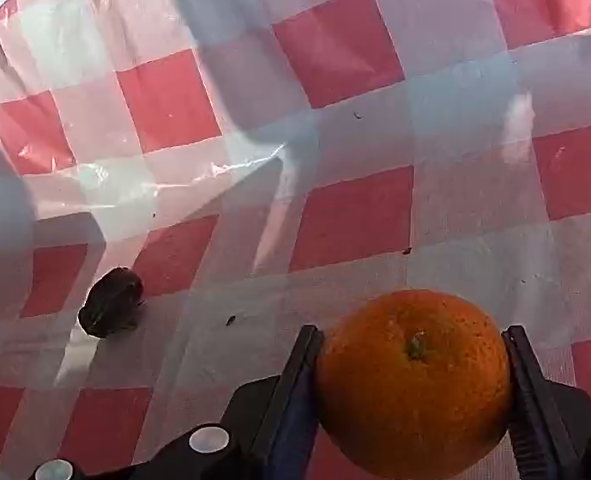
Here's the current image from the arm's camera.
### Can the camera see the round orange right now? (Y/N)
Y

